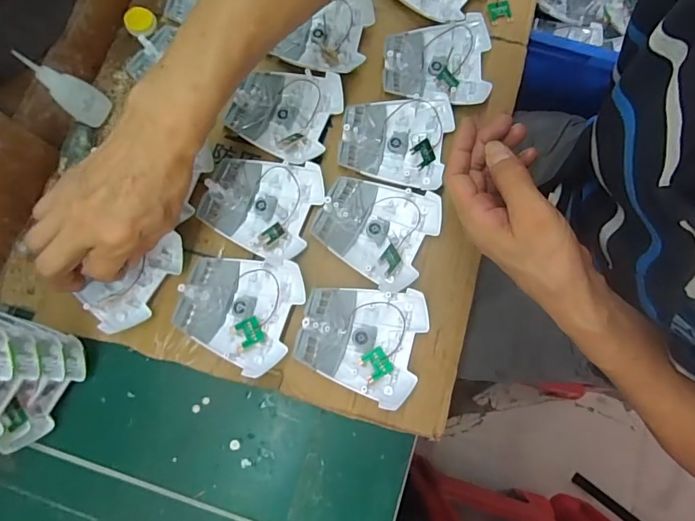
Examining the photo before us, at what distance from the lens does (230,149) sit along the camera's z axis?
0.45m

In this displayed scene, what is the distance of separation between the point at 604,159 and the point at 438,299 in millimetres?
315

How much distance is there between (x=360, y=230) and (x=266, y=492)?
24.8cm

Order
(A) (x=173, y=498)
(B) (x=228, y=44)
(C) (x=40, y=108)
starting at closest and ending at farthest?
1. (B) (x=228, y=44)
2. (A) (x=173, y=498)
3. (C) (x=40, y=108)

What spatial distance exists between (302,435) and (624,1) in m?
0.73

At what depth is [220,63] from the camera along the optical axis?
0.999 feet

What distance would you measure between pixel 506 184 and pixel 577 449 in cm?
99.5

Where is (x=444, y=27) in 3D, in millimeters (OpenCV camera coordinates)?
(102, -244, 445)

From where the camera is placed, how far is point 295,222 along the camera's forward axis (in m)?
0.41

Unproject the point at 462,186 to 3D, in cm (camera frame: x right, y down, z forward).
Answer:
(8.7, -5.6, 32.5)

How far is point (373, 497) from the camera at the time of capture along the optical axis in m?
0.38

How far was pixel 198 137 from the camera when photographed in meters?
0.32

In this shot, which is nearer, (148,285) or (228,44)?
(228,44)

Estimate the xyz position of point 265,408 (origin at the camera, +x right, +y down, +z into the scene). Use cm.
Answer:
(-7.4, 13.5, 40.1)

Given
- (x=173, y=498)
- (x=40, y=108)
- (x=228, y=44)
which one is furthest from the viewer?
(x=40, y=108)

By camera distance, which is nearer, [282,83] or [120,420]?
[120,420]

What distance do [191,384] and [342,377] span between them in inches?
5.54

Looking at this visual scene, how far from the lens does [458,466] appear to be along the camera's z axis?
3.429 feet

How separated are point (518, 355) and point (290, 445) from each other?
1.034 feet

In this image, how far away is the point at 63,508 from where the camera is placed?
38.5 centimetres

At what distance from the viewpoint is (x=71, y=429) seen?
0.39 m

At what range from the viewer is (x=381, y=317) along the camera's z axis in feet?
1.33

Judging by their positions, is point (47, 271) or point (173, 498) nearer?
point (47, 271)
